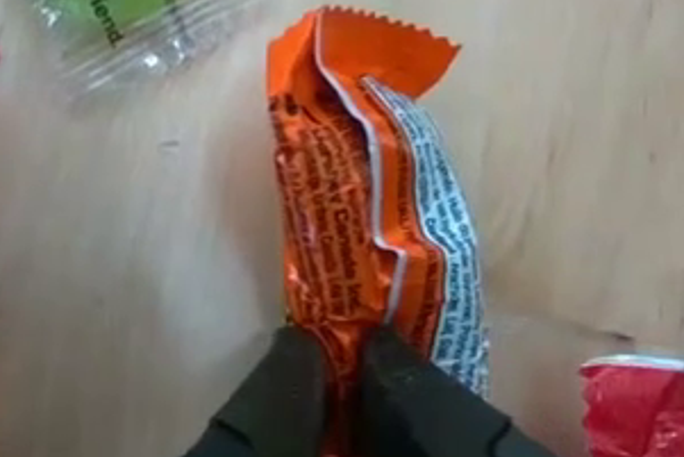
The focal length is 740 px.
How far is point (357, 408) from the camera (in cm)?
9.3
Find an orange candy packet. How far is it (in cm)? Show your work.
Position in the image: (380, 219)
Endpoints: (286, 291), (478, 272)
Size in the image = √((478 − 286)² + (291 − 272)²) = 193 px
Physical size ≈ 2.8 cm
Depth = focal length × physical size / size in the image = 740 × 2.8 / 193 = 10.7 cm
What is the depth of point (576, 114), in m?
0.13
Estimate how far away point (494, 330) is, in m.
0.12
